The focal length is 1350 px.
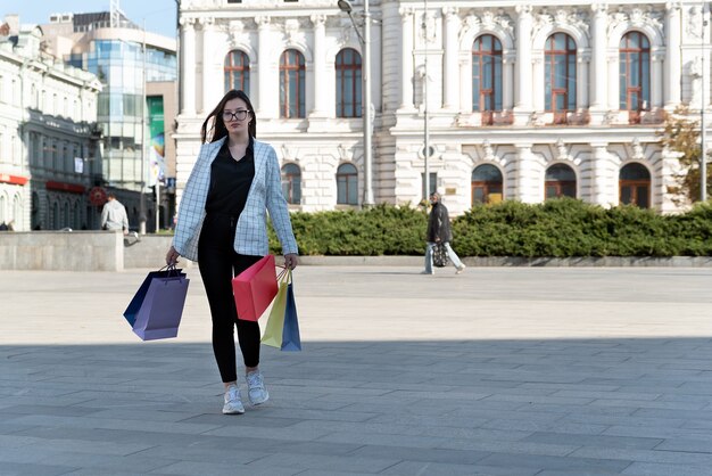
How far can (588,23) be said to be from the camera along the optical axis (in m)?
62.5

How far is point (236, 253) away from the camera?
7984mm

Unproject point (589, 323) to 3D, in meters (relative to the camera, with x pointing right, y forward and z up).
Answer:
(2.52, 14.51, -0.93)

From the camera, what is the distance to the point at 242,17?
64812 millimetres

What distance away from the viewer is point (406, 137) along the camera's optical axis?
6238 cm

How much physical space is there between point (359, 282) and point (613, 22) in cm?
3932

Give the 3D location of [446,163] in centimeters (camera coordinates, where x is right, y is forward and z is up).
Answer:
(417, 6212, 344)

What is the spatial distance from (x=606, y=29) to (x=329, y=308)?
47.3 meters

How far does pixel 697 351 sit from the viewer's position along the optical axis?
11.4 metres

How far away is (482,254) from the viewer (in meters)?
38.8

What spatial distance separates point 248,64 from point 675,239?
105 feet

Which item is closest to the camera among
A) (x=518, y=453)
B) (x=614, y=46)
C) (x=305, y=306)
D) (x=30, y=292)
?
(x=518, y=453)

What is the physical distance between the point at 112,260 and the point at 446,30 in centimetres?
3414

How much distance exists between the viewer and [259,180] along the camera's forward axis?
8062 mm

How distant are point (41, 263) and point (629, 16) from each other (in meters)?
37.6

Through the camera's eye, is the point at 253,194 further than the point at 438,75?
No

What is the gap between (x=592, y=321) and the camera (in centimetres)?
1484

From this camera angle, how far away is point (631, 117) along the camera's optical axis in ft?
202

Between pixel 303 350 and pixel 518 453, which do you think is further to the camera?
pixel 303 350

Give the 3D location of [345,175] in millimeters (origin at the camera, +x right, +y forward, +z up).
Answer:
(-519, 64625, 2977)

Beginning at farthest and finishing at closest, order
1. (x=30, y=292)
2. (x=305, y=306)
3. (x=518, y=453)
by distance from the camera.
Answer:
(x=30, y=292) > (x=305, y=306) > (x=518, y=453)

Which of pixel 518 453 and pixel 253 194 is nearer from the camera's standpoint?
pixel 518 453

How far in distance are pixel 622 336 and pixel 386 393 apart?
15.6 feet
